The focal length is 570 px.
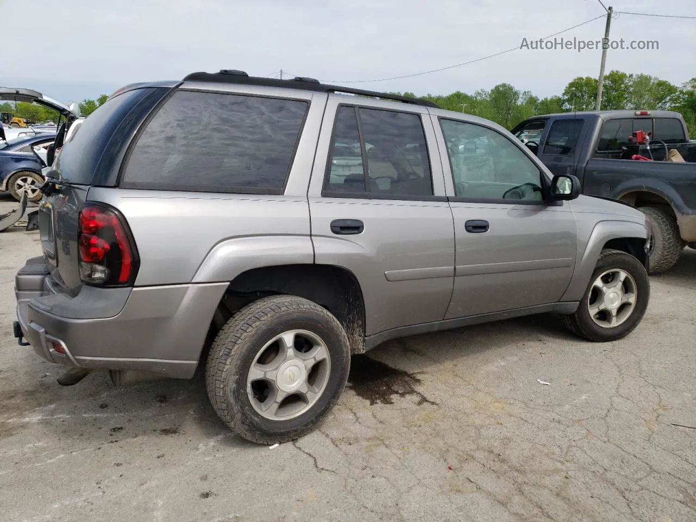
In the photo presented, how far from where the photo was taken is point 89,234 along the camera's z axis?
2.43 metres

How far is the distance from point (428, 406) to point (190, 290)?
1.61 meters

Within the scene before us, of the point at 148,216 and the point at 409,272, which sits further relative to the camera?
the point at 409,272

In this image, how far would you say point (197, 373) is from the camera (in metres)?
3.82

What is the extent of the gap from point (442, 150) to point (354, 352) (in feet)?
4.43

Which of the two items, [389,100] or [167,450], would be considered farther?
[389,100]

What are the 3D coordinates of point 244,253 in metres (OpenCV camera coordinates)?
(-0.49, -0.03, 2.66)

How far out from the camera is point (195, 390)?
11.6 ft

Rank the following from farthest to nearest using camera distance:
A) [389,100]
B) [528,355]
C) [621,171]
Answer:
[621,171] > [528,355] > [389,100]

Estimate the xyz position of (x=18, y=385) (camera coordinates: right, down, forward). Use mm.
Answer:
(-2067, 779, 3547)

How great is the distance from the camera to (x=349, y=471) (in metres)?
2.70

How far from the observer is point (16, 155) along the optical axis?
1134 centimetres

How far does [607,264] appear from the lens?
430 centimetres

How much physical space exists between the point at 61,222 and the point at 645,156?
7.03 metres

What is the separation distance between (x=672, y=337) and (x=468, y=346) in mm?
1757

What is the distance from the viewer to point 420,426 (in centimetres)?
313

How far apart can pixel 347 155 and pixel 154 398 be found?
6.08ft

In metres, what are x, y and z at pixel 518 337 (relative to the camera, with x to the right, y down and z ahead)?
(1.39, 0.62, 4.62)

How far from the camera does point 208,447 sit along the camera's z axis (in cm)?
289

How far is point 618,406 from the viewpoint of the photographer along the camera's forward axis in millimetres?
3408

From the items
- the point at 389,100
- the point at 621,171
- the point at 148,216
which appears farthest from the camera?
the point at 621,171

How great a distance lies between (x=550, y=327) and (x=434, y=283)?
2007mm

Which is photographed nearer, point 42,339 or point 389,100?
point 42,339
